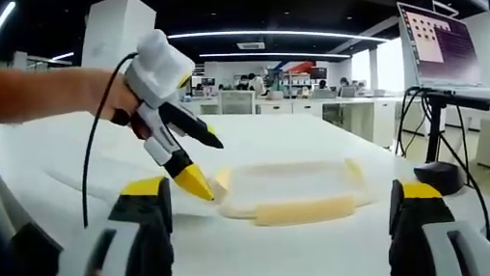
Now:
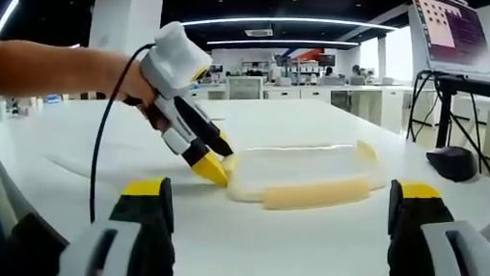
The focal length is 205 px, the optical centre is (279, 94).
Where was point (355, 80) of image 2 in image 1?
[347, 92]
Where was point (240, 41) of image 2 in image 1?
[232, 54]
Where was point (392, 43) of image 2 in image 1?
[383, 55]
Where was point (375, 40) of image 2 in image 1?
[367, 52]
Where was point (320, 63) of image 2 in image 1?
[312, 75]
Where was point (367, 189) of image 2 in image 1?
[354, 206]
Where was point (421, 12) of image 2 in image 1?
[410, 28]
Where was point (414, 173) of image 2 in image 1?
hidden
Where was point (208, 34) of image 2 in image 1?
[201, 46]
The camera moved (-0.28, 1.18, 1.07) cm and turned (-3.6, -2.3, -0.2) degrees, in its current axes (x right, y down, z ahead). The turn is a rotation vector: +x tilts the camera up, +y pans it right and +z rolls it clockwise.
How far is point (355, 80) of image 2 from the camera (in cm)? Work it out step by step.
Match in image 1: (347, 92)
Lens distortion: small
Without the rotation = (347, 92) rotated by (3.6, 2.3, 0.2) degrees = (356, 79)
Shift in x = 356 − 355 = 1 px, too small to triangulate
Depth by eye ≈ 418.0 cm
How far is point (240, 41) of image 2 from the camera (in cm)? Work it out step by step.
Match in image 1: (232, 54)
Lens distortion: small
Without the rotation = (232, 54) rotated by (3.6, 2.3, 0.2) degrees = (240, 41)
Shift in x = 240 − 240 = 0 px, too small to triangulate
Depth by eye ≈ 489.9 cm
